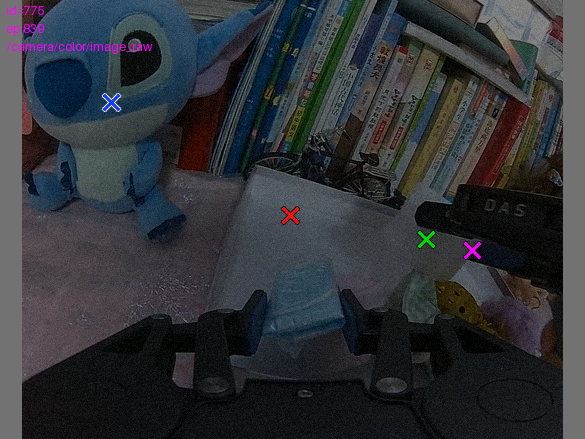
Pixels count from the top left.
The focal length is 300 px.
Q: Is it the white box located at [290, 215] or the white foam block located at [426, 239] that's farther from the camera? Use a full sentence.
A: From the camera's viewpoint, the farther of the white box located at [290, 215] and the white foam block located at [426, 239] is the white box.
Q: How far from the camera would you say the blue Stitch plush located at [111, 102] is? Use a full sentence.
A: Looking through the camera, the blue Stitch plush located at [111, 102] is about 14.8 cm away.
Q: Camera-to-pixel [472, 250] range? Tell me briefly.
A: From the lens, pixel [472, 250] is about 19.2 cm away.
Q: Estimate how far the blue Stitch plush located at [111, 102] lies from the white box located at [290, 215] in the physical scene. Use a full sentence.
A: The distance of the white box located at [290, 215] from the blue Stitch plush located at [111, 102] is about 20.3 cm.
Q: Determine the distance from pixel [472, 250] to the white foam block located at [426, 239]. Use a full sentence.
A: The segment joining pixel [472, 250] and the white foam block located at [426, 239] has a length of 4.0 cm.
